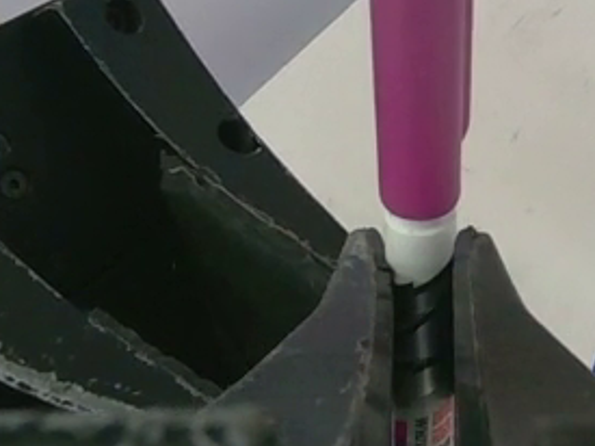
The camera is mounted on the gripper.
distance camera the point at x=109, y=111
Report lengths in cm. Approximately 18.0 cm.
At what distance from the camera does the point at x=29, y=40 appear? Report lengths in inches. Around 7.0 in.
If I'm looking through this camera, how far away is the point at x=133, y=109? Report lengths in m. I'd say 0.177 m.
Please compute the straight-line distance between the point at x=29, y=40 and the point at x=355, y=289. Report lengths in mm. The distance is about 93 mm.
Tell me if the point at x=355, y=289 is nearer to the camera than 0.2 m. yep
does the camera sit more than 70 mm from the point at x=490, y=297 yep
